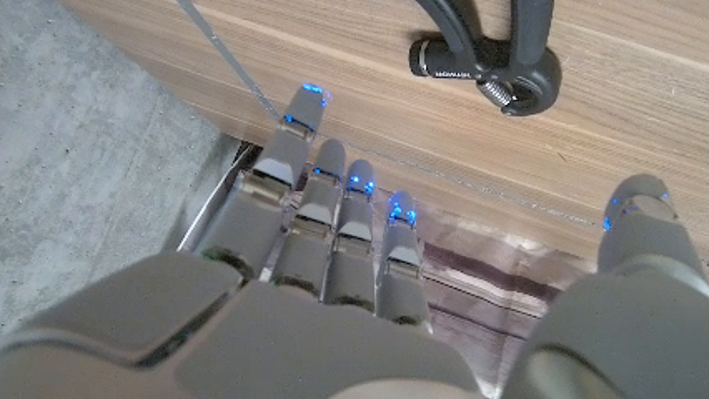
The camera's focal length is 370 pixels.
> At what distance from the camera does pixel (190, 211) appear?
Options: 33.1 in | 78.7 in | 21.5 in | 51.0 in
33.1 in
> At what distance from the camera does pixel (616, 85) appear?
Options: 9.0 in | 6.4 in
9.0 in
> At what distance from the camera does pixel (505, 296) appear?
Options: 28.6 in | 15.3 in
28.6 in
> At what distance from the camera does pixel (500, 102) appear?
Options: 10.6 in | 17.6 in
10.6 in
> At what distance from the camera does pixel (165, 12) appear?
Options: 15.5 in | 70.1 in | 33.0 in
15.5 in
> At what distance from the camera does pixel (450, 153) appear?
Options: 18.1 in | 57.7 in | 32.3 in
18.1 in
